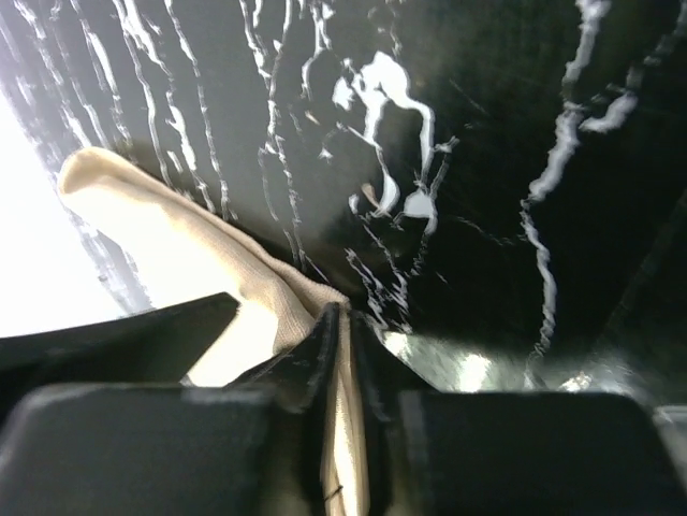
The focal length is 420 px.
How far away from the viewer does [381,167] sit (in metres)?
0.109

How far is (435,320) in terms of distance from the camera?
0.403 feet

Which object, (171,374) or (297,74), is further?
(171,374)

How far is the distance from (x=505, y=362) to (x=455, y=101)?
0.068 metres

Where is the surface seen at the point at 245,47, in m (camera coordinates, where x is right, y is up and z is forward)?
(-0.031, 0.064, 0.124)

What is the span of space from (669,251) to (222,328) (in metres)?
0.141

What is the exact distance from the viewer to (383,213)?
0.116m

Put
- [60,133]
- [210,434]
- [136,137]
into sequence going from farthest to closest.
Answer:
[60,133] → [136,137] → [210,434]

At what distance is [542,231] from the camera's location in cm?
8.5

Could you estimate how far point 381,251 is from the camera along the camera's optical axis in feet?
0.410

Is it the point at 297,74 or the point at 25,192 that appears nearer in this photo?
the point at 297,74

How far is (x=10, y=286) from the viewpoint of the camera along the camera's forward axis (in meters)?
0.600

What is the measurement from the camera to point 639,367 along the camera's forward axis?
0.084m

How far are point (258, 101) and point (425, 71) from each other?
6.5 centimetres

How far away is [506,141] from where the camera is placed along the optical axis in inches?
3.21

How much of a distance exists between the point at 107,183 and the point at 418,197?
218 mm

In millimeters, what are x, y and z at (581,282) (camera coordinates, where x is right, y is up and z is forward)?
(47, -4, 84)

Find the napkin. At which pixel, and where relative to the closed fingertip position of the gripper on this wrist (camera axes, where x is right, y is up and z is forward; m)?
(267, 290), offset (-0.030, 0.008, 0.021)
